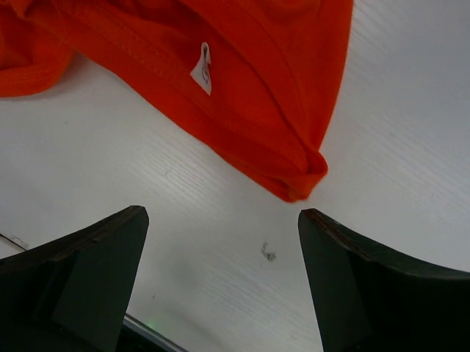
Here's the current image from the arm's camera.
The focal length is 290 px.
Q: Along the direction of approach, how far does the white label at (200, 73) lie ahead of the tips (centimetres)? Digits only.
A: 7.4
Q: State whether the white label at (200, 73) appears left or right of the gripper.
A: left
